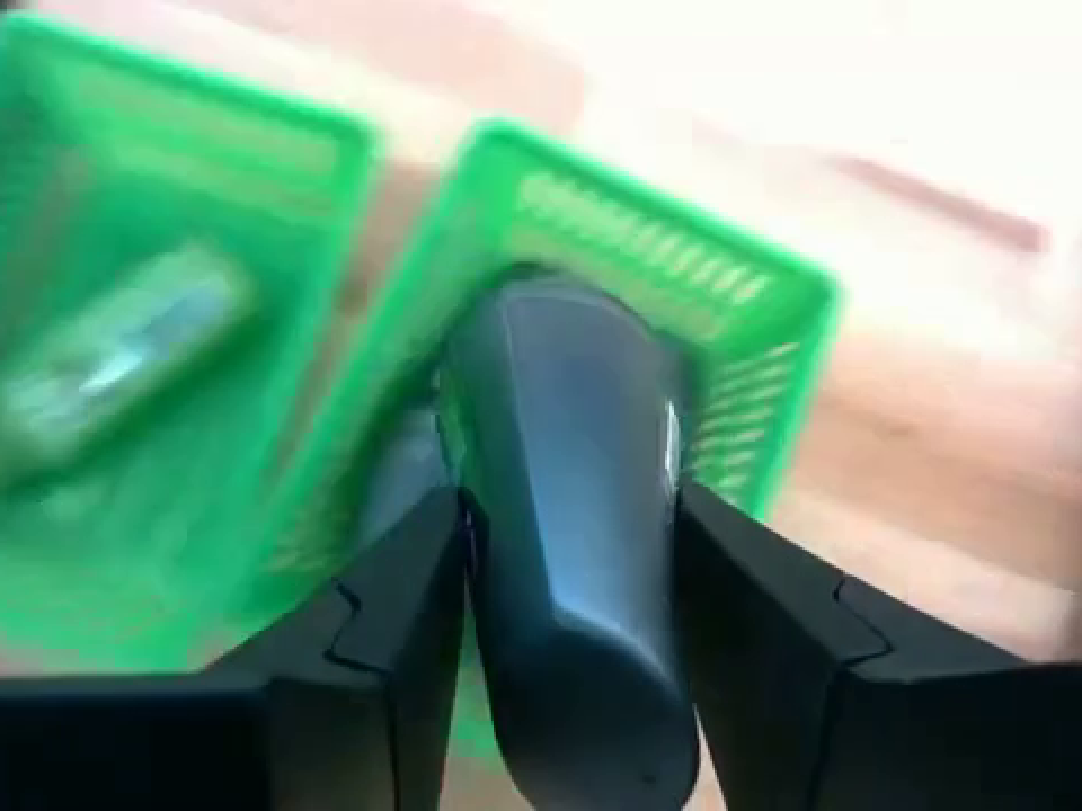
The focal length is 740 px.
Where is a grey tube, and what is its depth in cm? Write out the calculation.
Location: (569, 508)
Opposite edges: (473, 560), (670, 537)
Size in pixels = √((670 - 473)² + (560 - 537)²) = 198 px
True size ≈ 2.4 cm
Distance = focal length × true size / size in pixels = 740 × 2.4 / 198 = 9.0 cm
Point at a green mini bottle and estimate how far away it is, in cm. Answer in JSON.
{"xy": [107, 359], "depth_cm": 20.9}
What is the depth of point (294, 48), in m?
0.267
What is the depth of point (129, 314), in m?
0.212
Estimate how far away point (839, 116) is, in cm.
28.1
